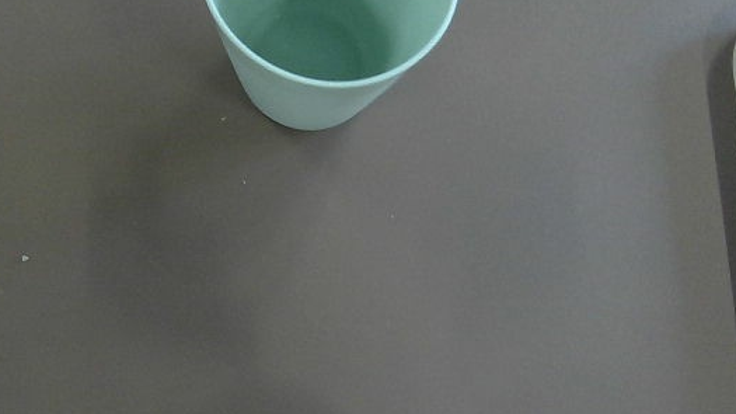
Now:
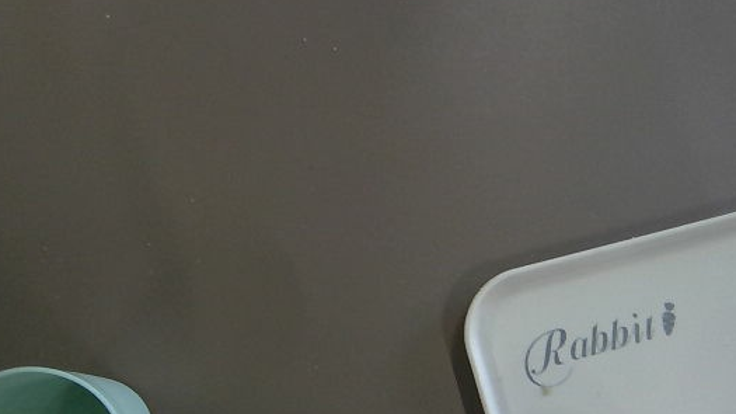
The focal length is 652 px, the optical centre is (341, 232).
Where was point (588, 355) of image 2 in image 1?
out of view
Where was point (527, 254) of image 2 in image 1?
out of view
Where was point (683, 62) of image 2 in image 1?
out of view
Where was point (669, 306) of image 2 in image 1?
out of view
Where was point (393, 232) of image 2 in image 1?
out of view
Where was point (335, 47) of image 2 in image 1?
out of view
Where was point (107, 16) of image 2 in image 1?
out of view
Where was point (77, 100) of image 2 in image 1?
out of view
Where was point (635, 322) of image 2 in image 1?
out of view
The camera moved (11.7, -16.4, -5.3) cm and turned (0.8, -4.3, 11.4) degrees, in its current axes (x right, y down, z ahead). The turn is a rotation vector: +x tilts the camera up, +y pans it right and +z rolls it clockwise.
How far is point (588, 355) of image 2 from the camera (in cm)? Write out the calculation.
Match in image 1: out of view, so can't triangulate
Depth ≈ 34.3 cm
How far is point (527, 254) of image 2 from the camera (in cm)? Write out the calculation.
Match in image 1: out of view, so can't triangulate
Depth ≈ 35.1 cm
